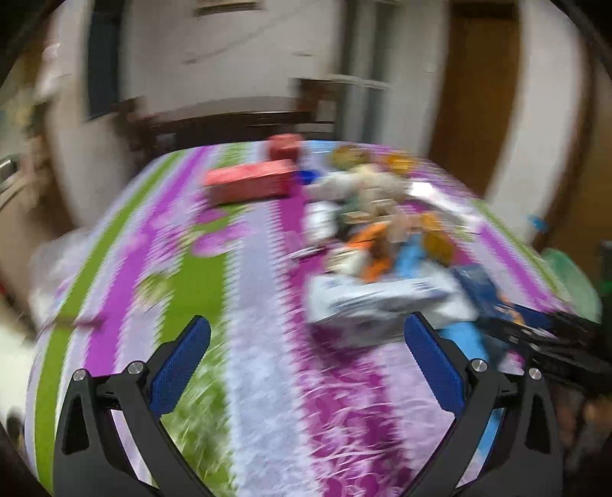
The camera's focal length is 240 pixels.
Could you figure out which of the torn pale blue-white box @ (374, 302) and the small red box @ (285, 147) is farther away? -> the small red box
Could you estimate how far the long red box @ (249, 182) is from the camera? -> 12.1 in
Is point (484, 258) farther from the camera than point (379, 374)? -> yes
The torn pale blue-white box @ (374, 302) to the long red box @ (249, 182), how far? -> 9.4 in
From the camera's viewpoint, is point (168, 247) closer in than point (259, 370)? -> no
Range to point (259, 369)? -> 5.9 in
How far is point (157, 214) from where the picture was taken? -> 11.6 in
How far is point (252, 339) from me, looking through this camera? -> 6.6 in
